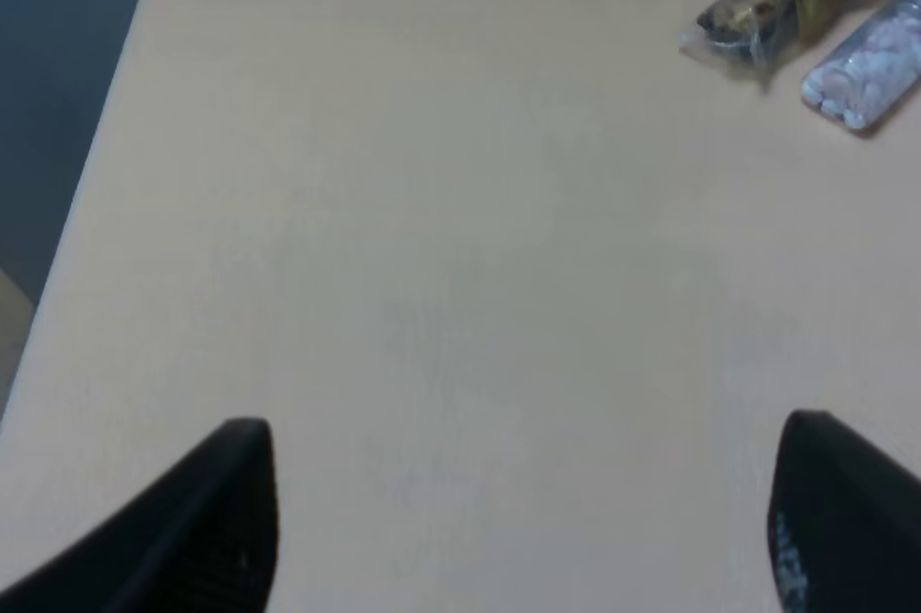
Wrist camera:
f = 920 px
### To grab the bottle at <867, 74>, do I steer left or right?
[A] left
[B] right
B

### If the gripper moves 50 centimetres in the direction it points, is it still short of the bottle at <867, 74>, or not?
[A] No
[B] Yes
A

